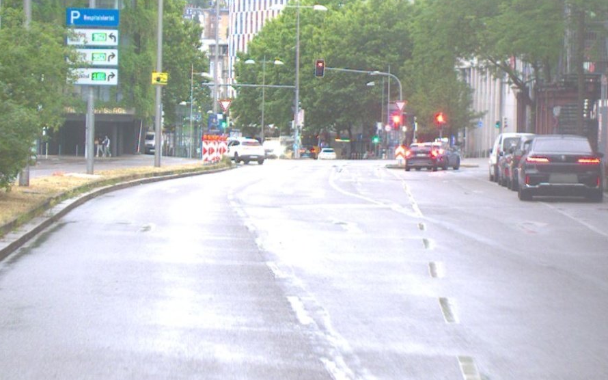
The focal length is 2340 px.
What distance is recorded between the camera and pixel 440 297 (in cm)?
2324

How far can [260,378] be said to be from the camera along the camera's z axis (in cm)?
1556

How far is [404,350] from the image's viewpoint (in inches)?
692

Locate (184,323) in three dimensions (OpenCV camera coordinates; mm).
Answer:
(-1014, 1124, 19844)

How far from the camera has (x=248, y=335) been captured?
1902 cm

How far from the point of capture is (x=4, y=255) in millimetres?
27821

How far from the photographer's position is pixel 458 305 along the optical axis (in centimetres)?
2234

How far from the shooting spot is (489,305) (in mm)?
22333

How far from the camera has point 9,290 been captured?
24477 millimetres

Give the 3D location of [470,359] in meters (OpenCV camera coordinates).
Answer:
(1.20, 1.21, 16.99)

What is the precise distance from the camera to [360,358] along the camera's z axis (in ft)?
55.2

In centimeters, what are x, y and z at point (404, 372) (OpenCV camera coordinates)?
(68, 123, 1603)
